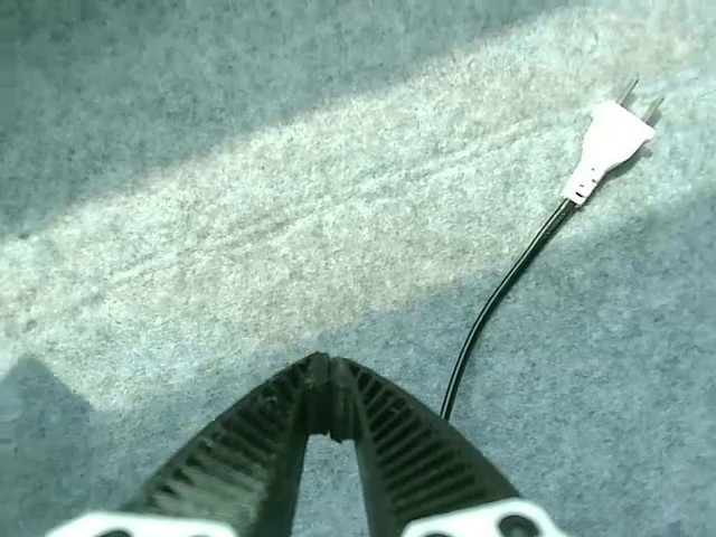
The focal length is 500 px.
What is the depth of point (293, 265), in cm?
20.4
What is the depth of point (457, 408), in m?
0.207
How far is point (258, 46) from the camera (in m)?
0.204
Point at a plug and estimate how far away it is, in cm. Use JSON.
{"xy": [618, 133], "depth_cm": 19.8}
